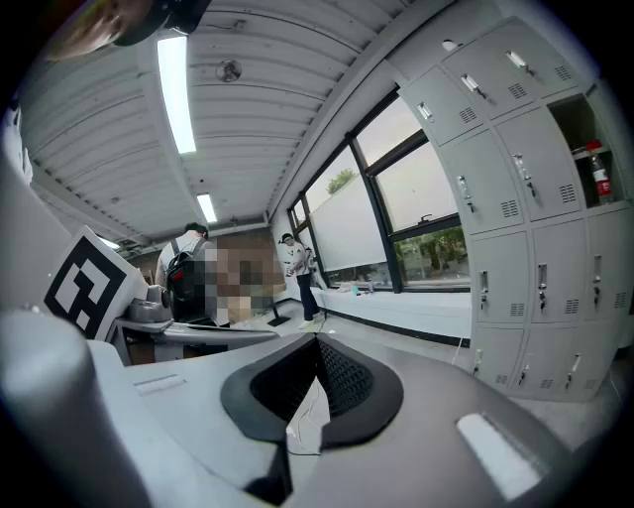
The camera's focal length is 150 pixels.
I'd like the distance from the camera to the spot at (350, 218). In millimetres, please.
Roughly 1951 millimetres from the viewpoint.
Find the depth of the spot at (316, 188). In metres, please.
The depth is 2.389 metres.
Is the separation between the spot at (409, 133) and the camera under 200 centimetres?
Yes.
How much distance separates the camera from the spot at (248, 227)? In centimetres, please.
348.1 centimetres.
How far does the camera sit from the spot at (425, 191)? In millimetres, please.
Close to 1137 millimetres.
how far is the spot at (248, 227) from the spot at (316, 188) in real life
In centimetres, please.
Best guess: 206.7 centimetres.
